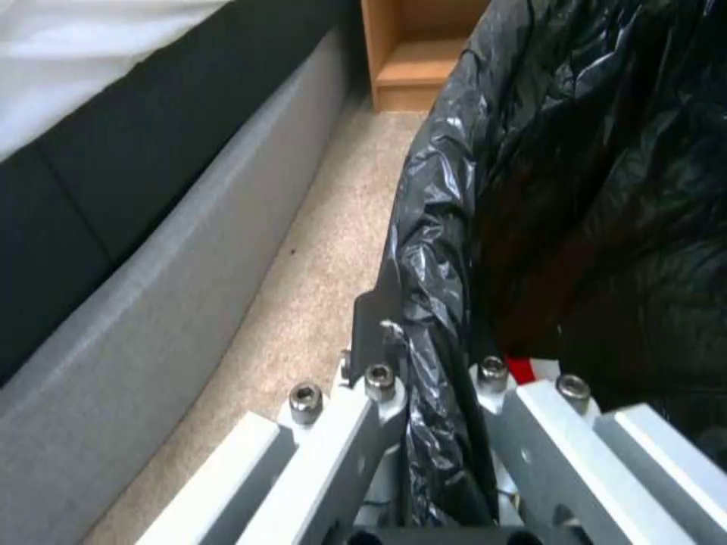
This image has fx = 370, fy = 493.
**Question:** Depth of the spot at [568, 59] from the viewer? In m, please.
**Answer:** 0.135 m

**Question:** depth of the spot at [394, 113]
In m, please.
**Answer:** 0.860 m

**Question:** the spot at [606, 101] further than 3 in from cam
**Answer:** yes

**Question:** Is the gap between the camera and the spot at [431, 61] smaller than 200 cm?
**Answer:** yes

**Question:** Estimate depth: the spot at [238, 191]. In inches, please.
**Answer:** 20.7 in

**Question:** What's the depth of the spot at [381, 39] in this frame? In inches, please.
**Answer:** 34.1 in

